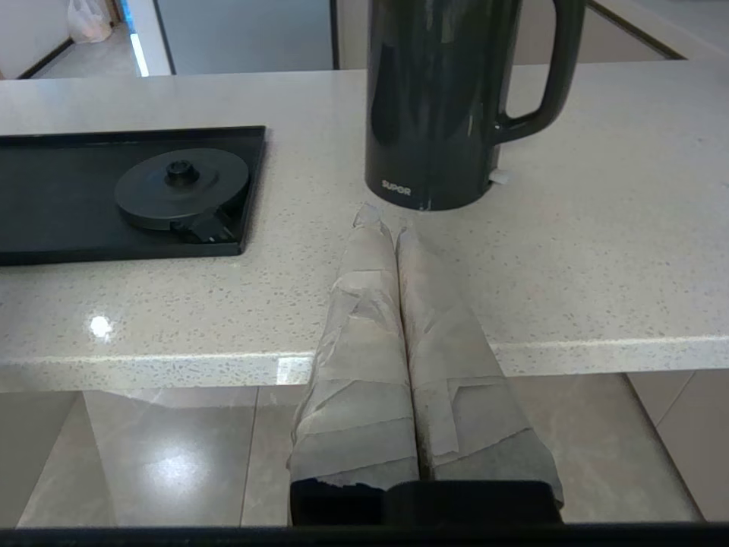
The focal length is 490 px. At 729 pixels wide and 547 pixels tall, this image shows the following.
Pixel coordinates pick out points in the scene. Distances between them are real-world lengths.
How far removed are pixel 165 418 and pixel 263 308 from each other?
1102 millimetres

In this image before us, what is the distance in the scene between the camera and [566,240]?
1.492 ft

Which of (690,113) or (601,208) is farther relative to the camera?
(690,113)

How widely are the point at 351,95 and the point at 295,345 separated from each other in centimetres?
43.4

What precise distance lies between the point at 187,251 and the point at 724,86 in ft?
2.516

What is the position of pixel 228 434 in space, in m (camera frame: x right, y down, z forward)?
(-0.361, 0.427, 1.289)

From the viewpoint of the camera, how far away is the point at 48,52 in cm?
330.7

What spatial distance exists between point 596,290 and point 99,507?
124.1 centimetres

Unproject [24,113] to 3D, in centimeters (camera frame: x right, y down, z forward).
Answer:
(-44.8, -21.1, 63.0)

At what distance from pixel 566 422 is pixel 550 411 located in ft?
0.156

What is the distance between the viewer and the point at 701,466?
1088mm

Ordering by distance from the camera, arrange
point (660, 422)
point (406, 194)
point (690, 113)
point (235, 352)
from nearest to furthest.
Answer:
point (235, 352)
point (406, 194)
point (690, 113)
point (660, 422)

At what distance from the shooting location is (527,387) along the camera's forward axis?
1344 millimetres

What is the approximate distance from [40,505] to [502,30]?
139.1 centimetres

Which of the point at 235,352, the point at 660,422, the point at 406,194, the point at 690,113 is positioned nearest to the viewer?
the point at 235,352

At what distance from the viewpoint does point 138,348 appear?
0.353 meters

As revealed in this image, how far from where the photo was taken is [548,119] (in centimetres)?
42.6

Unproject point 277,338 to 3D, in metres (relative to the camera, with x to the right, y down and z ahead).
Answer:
(-0.065, 0.048, 0.364)

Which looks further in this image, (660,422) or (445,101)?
(660,422)

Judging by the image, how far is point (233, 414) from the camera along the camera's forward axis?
1328 mm

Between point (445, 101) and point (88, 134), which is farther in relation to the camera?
point (88, 134)

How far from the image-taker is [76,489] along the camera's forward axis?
117.8cm

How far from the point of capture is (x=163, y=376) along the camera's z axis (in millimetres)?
357
